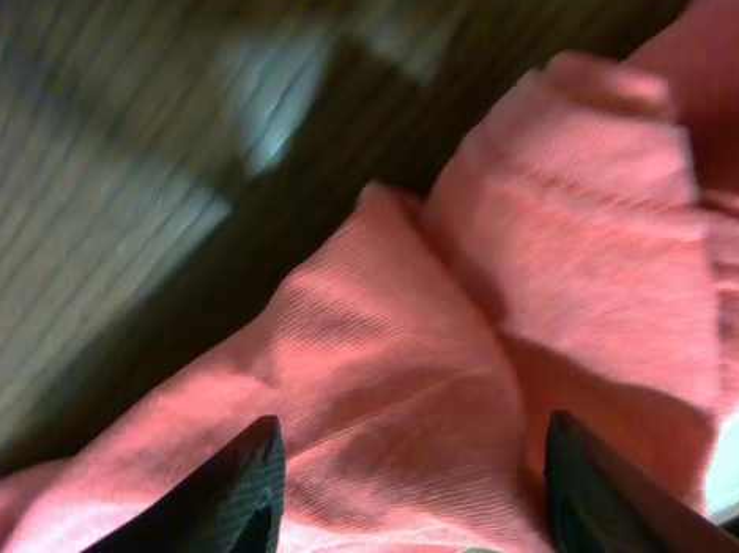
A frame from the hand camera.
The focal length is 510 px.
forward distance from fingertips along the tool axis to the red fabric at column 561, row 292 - 0.3 inches
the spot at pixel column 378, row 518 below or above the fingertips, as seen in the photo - Below
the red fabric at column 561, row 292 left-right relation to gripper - Right
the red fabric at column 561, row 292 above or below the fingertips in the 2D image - Above
